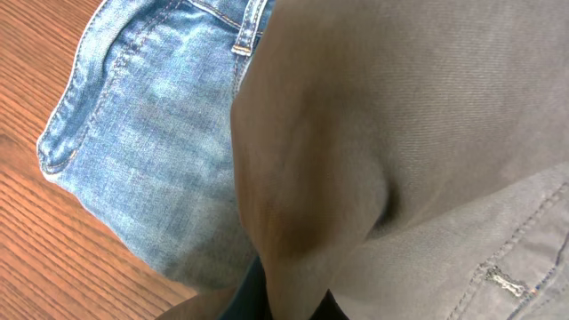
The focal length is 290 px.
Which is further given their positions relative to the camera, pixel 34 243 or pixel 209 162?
pixel 34 243

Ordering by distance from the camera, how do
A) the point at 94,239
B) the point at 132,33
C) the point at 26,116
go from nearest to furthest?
the point at 132,33 < the point at 94,239 < the point at 26,116

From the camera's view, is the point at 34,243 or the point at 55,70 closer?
the point at 34,243

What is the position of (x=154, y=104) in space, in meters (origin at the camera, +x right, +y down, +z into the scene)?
(-0.084, -0.036, 0.183)

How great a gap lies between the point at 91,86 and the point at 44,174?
0.067 m

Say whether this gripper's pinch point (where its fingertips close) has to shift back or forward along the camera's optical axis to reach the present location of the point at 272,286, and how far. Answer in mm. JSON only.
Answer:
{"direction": "back", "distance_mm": 25}

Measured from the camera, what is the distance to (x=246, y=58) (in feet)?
0.620

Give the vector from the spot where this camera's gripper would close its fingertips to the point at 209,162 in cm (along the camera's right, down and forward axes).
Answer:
(-5.1, -3.3, 9.9)

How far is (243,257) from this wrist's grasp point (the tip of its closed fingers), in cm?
9.7

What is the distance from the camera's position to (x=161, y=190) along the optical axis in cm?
19.0

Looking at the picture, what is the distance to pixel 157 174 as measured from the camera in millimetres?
188

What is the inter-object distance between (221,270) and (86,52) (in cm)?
15.8

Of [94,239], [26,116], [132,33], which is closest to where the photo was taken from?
[132,33]

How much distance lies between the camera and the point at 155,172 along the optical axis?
0.187 metres

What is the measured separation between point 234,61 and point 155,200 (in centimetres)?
10.5

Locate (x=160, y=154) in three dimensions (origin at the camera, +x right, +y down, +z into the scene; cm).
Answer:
(-8.2, -0.4, 18.7)

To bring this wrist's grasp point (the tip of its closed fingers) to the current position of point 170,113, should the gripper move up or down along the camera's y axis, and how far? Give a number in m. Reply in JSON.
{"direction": "up", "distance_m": 0.064}

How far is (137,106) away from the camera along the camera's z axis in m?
0.181

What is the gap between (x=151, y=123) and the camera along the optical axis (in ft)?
0.601

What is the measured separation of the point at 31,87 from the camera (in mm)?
253

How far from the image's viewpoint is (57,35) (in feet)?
0.847

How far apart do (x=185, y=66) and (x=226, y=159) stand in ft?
0.216

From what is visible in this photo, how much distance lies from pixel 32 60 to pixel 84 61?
0.138m

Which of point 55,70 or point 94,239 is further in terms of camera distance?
point 55,70

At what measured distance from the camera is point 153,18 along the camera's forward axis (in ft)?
0.597

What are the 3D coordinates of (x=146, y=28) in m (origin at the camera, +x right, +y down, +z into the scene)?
(-0.088, -0.084, 0.181)

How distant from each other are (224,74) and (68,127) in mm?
105
